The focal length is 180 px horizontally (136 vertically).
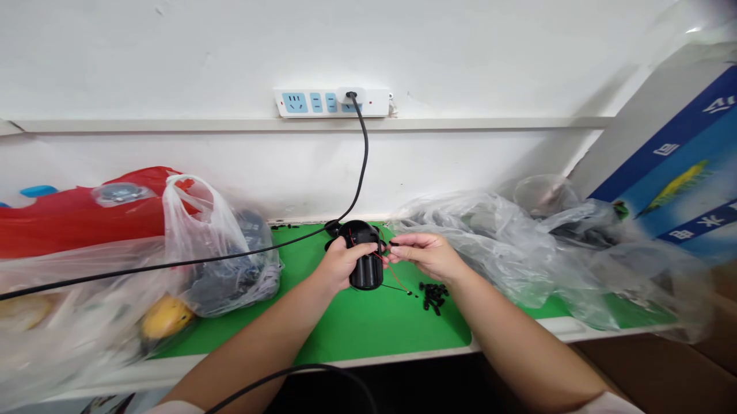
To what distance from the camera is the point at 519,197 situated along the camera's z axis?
47.8 cm

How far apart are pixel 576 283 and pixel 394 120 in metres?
0.52

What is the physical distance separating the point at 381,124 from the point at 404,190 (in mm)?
221

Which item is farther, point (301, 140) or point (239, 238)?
point (301, 140)

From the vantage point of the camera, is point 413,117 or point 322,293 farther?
point 413,117

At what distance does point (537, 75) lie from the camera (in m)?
0.33

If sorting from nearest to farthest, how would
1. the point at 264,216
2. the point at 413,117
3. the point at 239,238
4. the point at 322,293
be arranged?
1. the point at 322,293
2. the point at 239,238
3. the point at 413,117
4. the point at 264,216

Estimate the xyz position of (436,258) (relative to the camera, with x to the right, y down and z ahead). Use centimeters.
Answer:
(9.3, 10.0, 26.4)

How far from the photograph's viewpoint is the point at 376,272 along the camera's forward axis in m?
0.28

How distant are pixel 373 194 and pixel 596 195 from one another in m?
0.52

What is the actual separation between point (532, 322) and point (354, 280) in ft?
0.84

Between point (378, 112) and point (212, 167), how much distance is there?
38.3cm

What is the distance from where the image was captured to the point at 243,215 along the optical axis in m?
0.40

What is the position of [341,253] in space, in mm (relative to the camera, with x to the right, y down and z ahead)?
(-47, 92, 272)

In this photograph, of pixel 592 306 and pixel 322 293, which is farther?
pixel 592 306

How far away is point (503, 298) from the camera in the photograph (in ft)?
0.85

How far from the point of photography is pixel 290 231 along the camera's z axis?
0.51 metres

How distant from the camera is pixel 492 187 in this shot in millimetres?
507

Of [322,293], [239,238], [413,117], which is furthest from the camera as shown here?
[413,117]

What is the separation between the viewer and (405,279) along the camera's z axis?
364 millimetres

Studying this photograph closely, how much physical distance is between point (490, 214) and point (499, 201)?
2.40 inches

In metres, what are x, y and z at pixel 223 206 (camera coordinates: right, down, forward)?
(-0.224, -0.002, 0.272)

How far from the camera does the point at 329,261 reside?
0.893 ft
